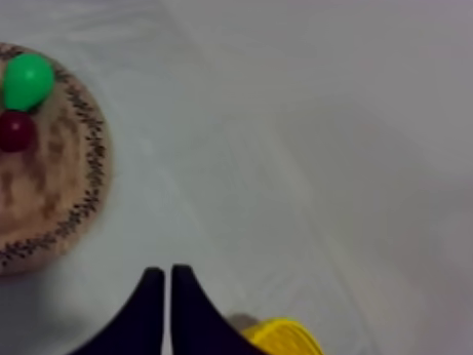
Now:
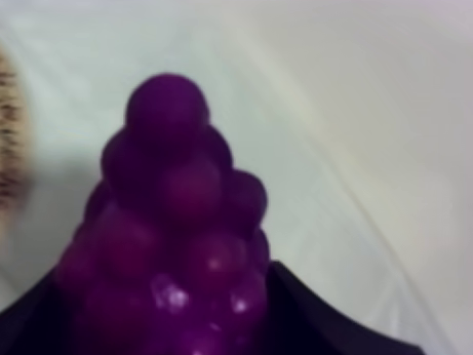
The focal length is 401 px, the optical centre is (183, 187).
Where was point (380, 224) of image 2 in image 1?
[353, 281]
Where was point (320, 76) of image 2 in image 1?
[315, 161]
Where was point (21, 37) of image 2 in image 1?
[107, 97]
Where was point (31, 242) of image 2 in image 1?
[101, 245]
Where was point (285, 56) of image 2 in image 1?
[291, 145]
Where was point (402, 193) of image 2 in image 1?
[372, 254]
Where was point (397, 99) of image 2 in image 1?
[370, 178]
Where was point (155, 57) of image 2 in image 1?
[200, 133]
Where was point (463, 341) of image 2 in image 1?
out of view
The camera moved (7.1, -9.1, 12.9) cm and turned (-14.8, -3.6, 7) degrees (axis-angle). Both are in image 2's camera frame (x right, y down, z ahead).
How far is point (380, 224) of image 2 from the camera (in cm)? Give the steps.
Same point in image 1: (353, 281)
Lens distortion: too large to triangulate
Estimated depth ~ 49.8 cm
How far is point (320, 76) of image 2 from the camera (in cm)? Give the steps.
Same point in image 1: (315, 161)
Lens distortion: too large to triangulate
Estimated depth ~ 43.3 cm
